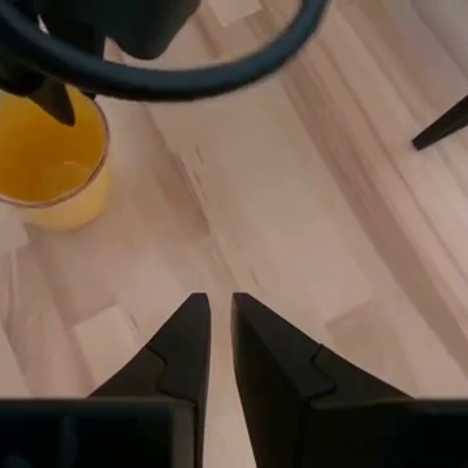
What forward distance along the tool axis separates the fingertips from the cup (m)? Along where the gripper points, the separation between its tips and the cup is 0.235m.
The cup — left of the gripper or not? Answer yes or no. yes
